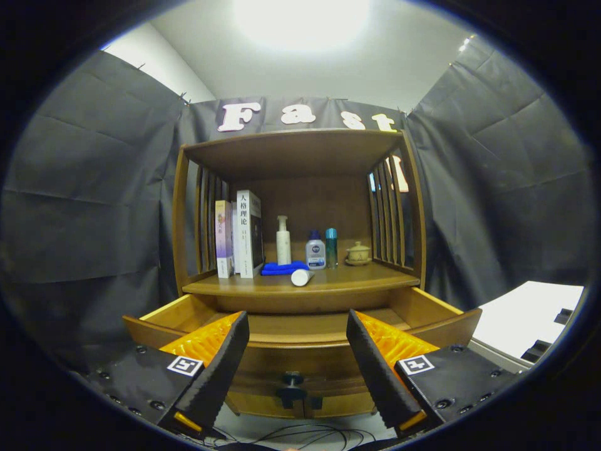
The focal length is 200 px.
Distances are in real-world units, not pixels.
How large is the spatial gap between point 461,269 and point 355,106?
1.585 metres

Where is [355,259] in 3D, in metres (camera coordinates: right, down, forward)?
(0.177, 0.124, 0.630)

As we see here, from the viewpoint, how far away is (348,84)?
1815mm

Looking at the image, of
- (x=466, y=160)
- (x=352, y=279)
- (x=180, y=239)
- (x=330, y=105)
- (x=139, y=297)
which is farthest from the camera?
(x=330, y=105)

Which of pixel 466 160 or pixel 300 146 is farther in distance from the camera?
pixel 466 160

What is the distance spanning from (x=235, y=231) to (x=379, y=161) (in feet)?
1.651

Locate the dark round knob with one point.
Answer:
(292, 379)

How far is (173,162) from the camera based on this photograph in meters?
1.008

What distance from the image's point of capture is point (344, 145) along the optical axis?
1.573 feet

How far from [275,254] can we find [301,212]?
0.198 meters

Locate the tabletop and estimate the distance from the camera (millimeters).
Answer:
[333, 285], 418 millimeters

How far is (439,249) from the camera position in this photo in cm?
98.9

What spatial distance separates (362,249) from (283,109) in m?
1.350

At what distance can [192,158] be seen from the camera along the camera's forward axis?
0.485m

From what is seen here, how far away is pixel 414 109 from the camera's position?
132.3cm

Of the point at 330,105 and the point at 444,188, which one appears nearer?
the point at 444,188

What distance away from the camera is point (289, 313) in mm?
480

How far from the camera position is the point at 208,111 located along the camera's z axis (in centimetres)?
124.1

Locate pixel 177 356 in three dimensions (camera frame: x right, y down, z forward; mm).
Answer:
(-58, 69, 63)
